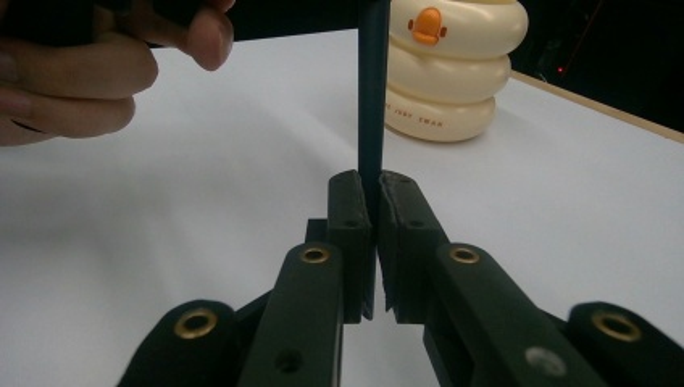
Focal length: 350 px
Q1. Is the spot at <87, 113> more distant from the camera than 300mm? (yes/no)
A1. No

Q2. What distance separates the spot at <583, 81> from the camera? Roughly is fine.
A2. 1605mm

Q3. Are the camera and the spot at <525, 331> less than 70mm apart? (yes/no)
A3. Yes

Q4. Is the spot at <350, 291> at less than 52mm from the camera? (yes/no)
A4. No

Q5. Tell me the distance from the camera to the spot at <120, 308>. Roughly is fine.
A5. 142mm

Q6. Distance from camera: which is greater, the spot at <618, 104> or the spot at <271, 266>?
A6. The spot at <618, 104>

